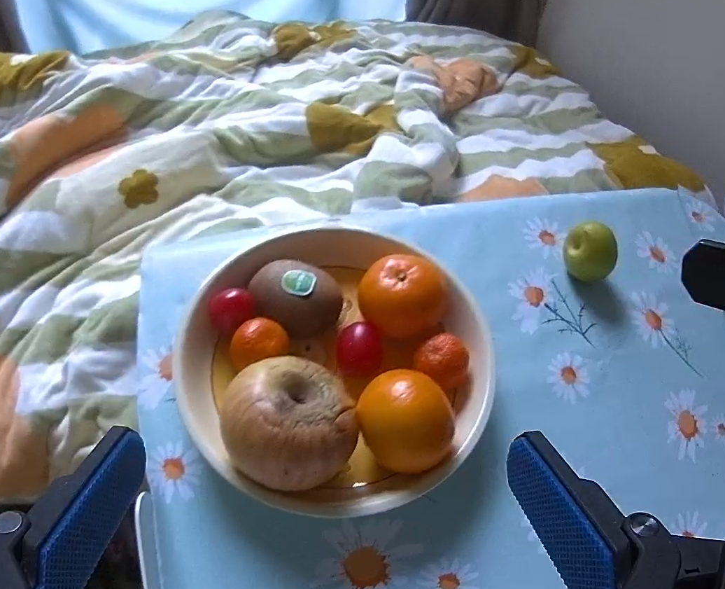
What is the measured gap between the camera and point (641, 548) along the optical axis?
0.194 feet

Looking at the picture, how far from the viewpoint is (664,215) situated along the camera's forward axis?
0.434 m

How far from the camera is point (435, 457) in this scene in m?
0.213

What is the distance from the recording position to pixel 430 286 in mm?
271

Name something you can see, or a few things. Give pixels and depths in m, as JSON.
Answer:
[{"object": "green sticker", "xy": [299, 282], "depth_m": 0.273}, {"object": "wrinkled brownish apple", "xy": [290, 423], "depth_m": 0.189}, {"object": "round cream ceramic bowl", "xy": [192, 384], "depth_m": 0.241}]

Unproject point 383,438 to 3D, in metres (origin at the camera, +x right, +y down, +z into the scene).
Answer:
(0.011, 0.072, 0.210)

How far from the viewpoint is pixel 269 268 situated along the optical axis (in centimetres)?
28.2

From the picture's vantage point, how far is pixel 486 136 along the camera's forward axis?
81.3 centimetres

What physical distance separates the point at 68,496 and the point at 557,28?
62.01 inches

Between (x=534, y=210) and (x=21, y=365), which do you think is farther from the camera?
(x=21, y=365)

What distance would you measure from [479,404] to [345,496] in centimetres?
9.6

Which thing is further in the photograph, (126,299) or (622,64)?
(622,64)

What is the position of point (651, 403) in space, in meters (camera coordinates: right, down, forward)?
(0.240, 0.086, 0.289)

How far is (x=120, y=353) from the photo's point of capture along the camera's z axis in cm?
44.1

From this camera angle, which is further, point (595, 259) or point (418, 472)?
point (595, 259)

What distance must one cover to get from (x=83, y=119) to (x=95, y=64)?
17.8 centimetres

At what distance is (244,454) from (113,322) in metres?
0.352

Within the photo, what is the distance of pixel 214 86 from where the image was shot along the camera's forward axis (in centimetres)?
76.1
